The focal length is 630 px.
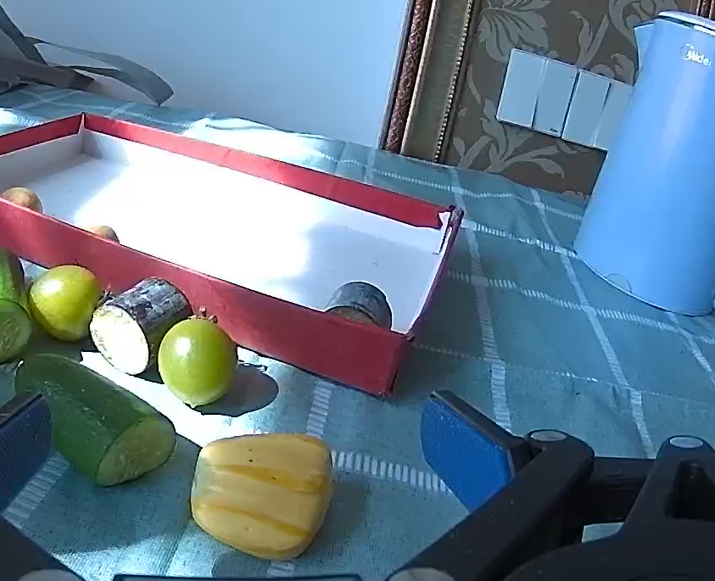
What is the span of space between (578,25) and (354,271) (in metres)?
0.500

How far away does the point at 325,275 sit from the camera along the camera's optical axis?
39.0 cm

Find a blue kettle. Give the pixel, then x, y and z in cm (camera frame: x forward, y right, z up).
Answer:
(684,167), at (45.4, 26.7, 9.2)

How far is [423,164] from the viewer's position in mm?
690

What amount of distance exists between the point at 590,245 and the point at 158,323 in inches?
15.59

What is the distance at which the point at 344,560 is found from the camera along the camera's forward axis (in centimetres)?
20.8

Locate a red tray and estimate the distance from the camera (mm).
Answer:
(159, 277), 287 mm

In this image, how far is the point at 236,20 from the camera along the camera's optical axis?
2.499 ft

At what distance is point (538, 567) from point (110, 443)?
0.533 feet

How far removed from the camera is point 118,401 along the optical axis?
0.202 m

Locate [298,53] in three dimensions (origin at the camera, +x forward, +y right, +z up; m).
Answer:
(0.773, -0.070, 0.305)

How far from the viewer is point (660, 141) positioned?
463 millimetres

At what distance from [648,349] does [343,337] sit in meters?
0.251

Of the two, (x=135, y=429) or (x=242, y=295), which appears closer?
(x=135, y=429)

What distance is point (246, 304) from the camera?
28.7cm

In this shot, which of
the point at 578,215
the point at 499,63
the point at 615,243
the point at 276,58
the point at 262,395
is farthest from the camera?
the point at 276,58

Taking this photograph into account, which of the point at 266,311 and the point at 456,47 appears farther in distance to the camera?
the point at 456,47

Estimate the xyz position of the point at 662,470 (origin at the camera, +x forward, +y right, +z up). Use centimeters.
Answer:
(8.5, 4.7, -2.7)

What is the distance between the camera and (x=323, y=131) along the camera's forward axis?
31.78 inches
